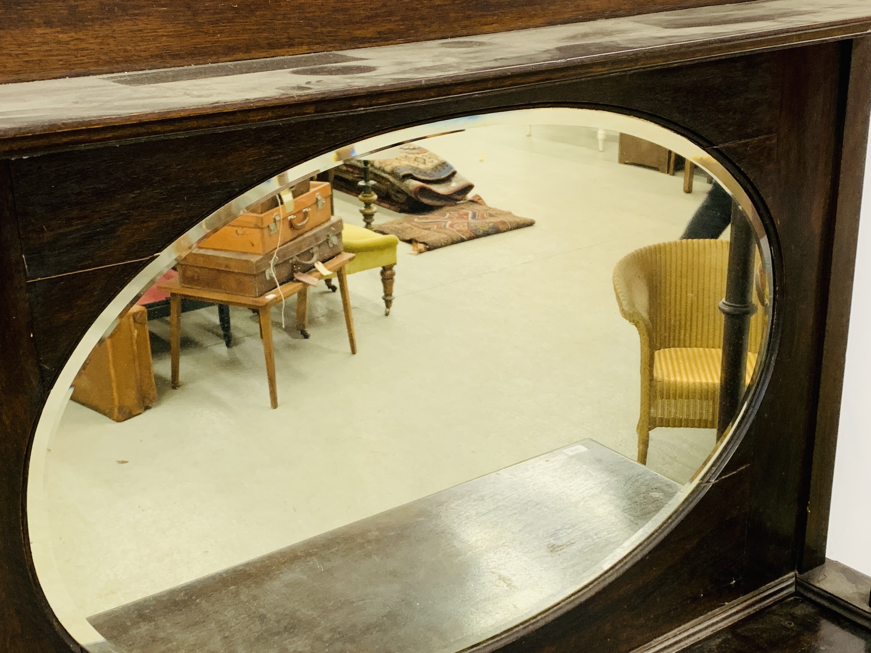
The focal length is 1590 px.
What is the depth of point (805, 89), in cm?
172.9
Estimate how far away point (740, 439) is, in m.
1.86
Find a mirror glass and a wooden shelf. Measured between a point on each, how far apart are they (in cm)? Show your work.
Mirror glass: at (396, 407), depth ≈ 157.5 cm
Wooden shelf: at (308, 80), depth ≈ 121.4 cm
Gap across the image ≈ 26.6 cm
Depth gap = 157.5 − 121.4 = 36.1 cm
Distance = √(gap across the image² + depth gap²) = √(26.6² + 36.1²) = 44.8 cm
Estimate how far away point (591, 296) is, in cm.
169.3
